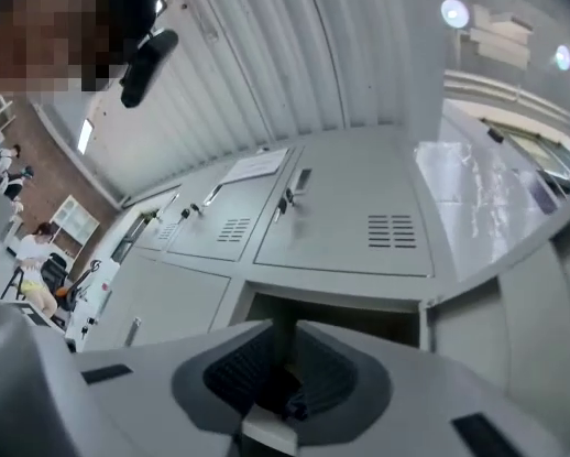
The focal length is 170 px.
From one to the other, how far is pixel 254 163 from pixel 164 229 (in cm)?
37.8

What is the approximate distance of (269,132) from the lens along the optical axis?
5.130 ft

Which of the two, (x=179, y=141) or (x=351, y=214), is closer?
(x=351, y=214)

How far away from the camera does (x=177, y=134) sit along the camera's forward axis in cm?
181.2

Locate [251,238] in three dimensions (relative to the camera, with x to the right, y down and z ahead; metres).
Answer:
(-0.063, 0.018, 0.307)

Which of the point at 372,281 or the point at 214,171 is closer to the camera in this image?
the point at 372,281

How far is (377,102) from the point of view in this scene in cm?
110.8

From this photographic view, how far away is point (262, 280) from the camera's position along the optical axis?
0.785 feet

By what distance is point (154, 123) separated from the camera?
1.722 metres

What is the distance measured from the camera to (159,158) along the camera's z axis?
2182 mm

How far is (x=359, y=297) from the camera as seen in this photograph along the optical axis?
18.2 cm

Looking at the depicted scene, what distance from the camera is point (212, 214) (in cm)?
42.1

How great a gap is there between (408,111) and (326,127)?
729 mm

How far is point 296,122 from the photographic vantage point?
144.7cm

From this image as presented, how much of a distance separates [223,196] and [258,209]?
0.543 feet

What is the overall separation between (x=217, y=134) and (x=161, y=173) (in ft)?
5.021

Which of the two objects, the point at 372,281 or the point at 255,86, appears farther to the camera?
the point at 255,86

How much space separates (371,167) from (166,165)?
2.986m

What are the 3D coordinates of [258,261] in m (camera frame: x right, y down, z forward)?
(-0.044, 0.054, 0.266)

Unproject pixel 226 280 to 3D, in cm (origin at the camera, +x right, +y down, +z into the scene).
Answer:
(-9.9, 8.7, 26.2)

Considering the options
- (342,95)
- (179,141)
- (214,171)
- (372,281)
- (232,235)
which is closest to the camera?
(372,281)

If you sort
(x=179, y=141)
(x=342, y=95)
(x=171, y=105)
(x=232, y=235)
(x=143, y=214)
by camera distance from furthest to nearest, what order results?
(x=143, y=214) → (x=179, y=141) → (x=171, y=105) → (x=342, y=95) → (x=232, y=235)

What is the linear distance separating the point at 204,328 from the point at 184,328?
4.7 cm
